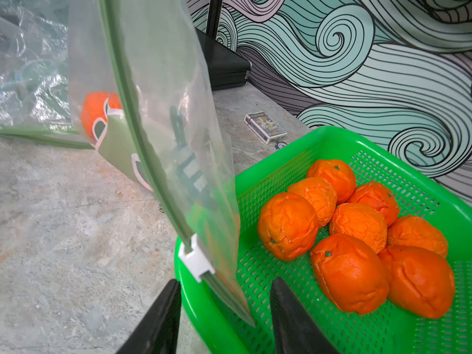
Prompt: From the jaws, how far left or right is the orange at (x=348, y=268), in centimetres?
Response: right 13.4

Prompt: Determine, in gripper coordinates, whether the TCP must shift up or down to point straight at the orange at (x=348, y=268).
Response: down

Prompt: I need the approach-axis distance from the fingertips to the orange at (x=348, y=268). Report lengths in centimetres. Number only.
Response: 8.7

